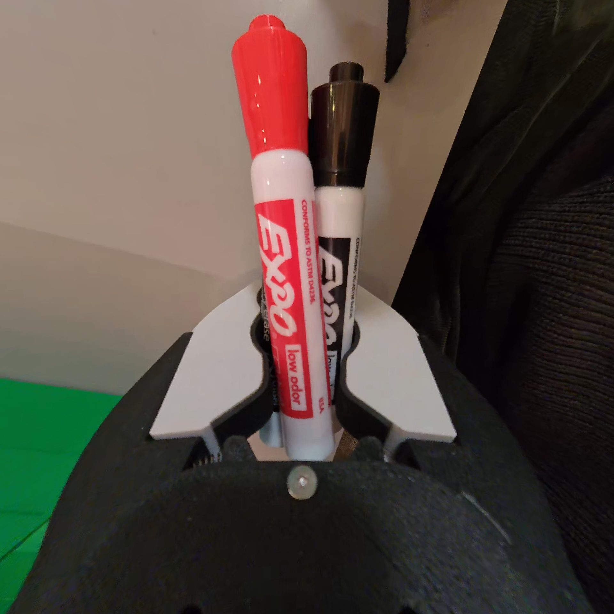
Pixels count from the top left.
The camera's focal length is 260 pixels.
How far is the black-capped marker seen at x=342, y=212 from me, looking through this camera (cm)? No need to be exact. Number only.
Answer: 8
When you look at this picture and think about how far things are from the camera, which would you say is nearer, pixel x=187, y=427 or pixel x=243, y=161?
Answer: pixel x=187, y=427
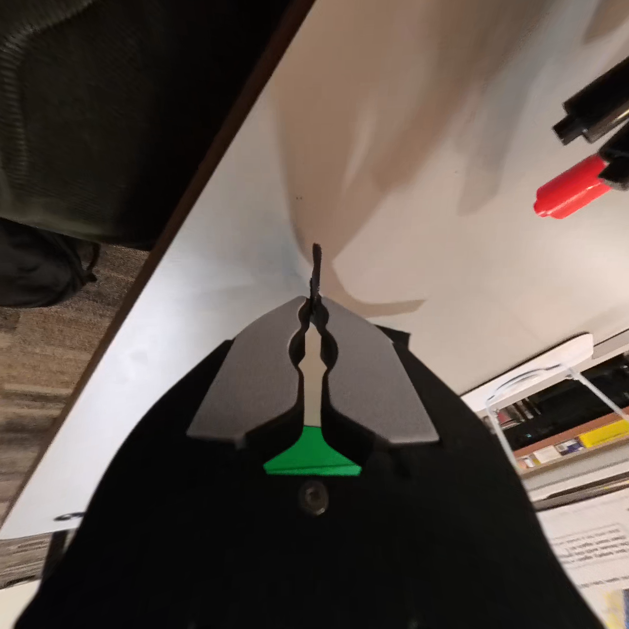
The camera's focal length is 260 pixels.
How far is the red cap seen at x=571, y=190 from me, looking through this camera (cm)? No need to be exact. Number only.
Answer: 11
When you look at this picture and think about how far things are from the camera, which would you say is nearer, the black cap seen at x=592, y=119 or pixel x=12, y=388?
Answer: black cap seen at x=592, y=119
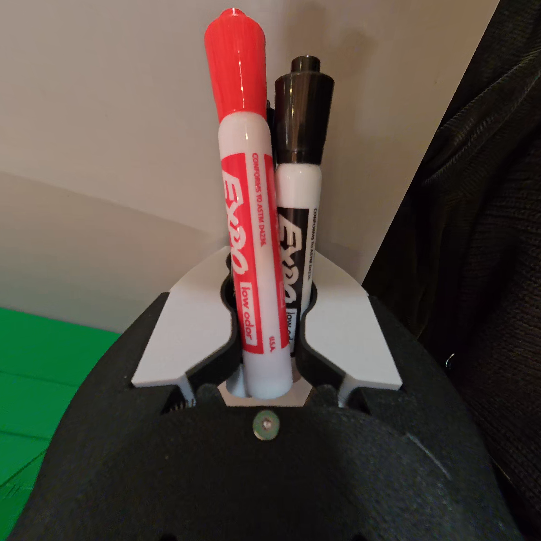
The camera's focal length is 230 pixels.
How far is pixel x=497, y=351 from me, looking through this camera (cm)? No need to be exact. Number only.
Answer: 17
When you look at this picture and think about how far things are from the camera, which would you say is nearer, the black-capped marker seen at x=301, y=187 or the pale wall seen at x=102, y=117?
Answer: black-capped marker
